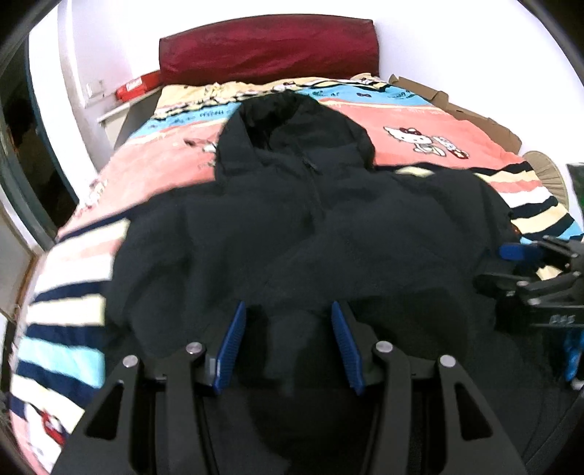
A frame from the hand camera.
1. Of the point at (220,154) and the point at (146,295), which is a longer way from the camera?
the point at (220,154)
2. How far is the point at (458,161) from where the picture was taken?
44.4 cm
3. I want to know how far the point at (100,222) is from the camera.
33.6 cm
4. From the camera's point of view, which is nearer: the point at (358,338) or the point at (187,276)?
the point at (358,338)
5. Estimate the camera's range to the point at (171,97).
97.9 cm
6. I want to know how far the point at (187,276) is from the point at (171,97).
137.0 cm
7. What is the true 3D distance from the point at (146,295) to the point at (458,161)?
69.5 cm
